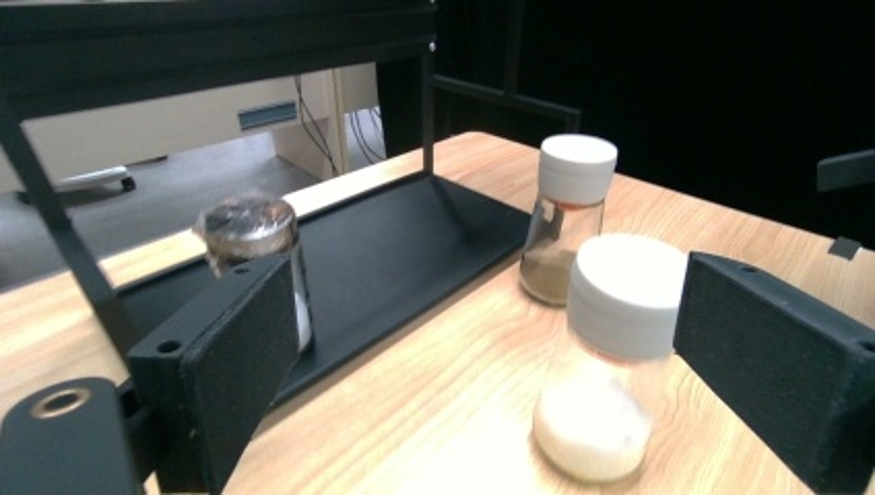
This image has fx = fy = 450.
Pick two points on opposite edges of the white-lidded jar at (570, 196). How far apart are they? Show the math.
Actual size ≈ 14.4 cm
Opposite edges: (551, 304), (582, 134)
Apparent size = sqrt((582 - 551)^2 + (304 - 134)^2) = 173 px
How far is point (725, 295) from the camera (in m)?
0.083
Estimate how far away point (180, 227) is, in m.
1.760
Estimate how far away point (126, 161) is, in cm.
144.0
